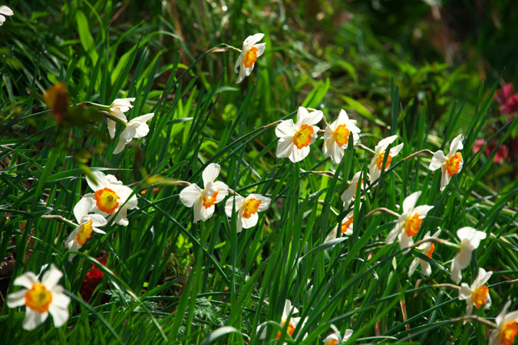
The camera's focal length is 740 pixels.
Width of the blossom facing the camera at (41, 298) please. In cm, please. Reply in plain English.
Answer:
About 7 cm.
